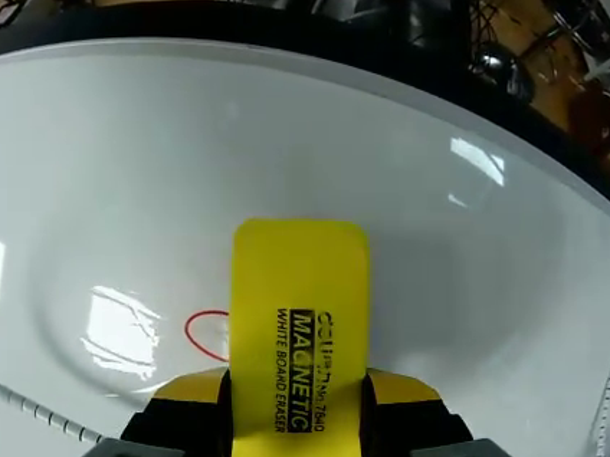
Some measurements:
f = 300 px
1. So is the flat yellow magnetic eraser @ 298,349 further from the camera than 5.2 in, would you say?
no
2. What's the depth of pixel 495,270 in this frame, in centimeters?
15.4 cm
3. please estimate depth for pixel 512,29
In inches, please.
41.5 in
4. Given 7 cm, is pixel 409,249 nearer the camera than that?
no
